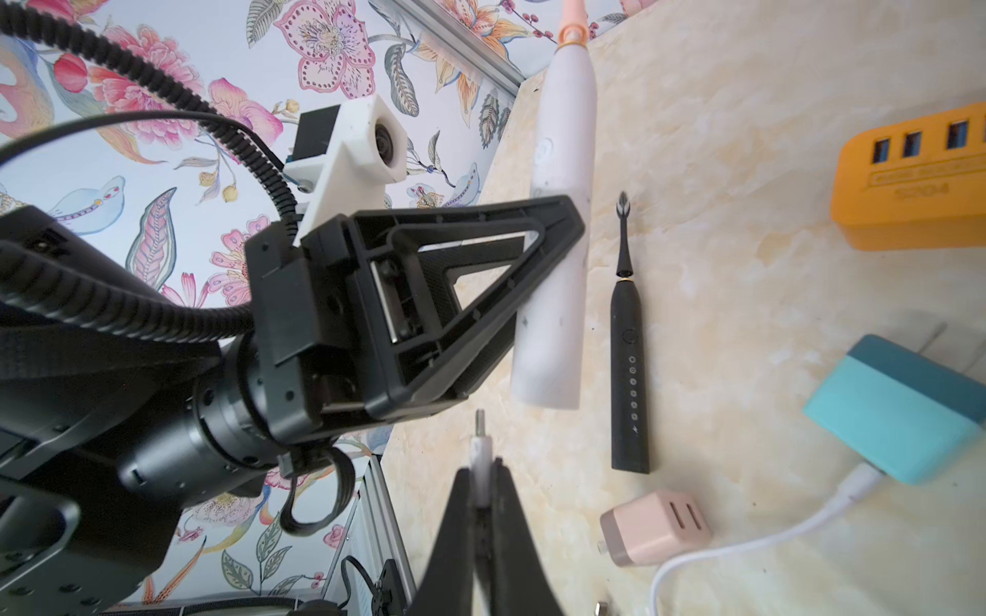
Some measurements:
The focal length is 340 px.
Q1. Depth reading at the pink adapter at pixel column 652, row 524 (meters)? Use a full sentence.
A1. The depth of the pink adapter at pixel column 652, row 524 is 0.190m.

Q2. I need the actual distance from the pink adapter at pixel column 652, row 524 to the white handle at pixel column 549, row 349, not the on-screen one. Answer in meters. Use a full sentence.
A2. Measured point to point, the pink adapter at pixel column 652, row 524 and the white handle at pixel column 549, row 349 are 0.149m apart.

Q3. What's the physical length of the pink adapter at pixel column 652, row 524 (meters)? Use a full sentence.
A3. Along its longest axis, the pink adapter at pixel column 652, row 524 measures 0.058m.

Q4. Between the black toothbrush at pixel column 630, row 362 and the white handle at pixel column 549, row 349, what's closest to the camera? Use a full sentence.
A4. Between the black toothbrush at pixel column 630, row 362 and the white handle at pixel column 549, row 349, the lens is nearest to the white handle.

